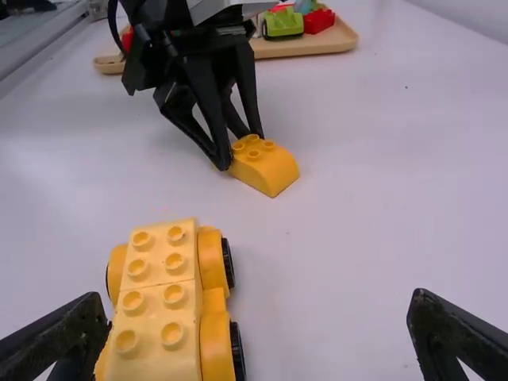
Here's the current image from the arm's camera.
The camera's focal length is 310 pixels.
[request] Along the camera axes (x right, y down, z forward), how far is the black wheel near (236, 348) from the camera in each direction? Give signed values in cm.
[reply] (-0.7, 6.0, 12.0)
